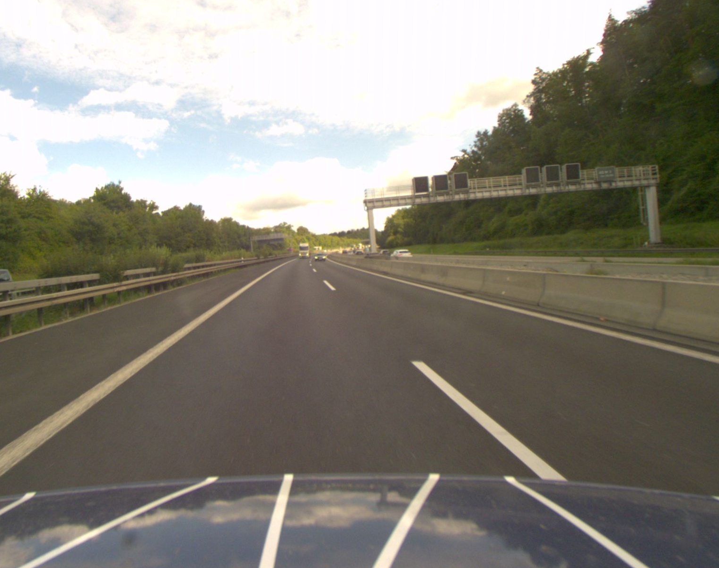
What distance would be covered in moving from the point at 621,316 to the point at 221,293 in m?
13.8

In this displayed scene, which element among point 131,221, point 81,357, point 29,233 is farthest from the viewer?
point 131,221

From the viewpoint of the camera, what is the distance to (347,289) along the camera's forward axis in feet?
61.3

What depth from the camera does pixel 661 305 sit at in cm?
845

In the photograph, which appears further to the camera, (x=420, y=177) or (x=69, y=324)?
(x=420, y=177)

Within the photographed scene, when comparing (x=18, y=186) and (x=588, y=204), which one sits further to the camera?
(x=588, y=204)

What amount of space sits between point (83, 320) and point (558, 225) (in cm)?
8094

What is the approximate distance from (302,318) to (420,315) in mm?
2954

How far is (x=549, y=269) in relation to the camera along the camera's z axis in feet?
52.9

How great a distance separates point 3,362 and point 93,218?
54.3 meters

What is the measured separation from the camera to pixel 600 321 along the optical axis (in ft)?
31.7

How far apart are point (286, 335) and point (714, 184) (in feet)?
188

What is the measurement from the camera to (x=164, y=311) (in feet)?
41.3

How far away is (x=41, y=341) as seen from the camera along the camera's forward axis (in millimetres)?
8165

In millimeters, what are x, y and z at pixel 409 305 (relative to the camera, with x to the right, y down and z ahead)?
(1331, 605, 13267)

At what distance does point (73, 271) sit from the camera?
12.8 metres

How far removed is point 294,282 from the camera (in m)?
23.6

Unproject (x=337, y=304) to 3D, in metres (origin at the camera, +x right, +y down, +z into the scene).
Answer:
(-0.83, 0.62, 13.64)

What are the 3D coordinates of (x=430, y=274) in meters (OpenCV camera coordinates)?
(3.06, -0.52, 21.01)

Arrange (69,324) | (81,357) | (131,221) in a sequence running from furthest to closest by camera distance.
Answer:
(131,221), (69,324), (81,357)

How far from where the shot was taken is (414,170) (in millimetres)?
41978

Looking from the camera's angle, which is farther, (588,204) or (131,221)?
(588,204)

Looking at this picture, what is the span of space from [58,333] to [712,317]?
12.4m
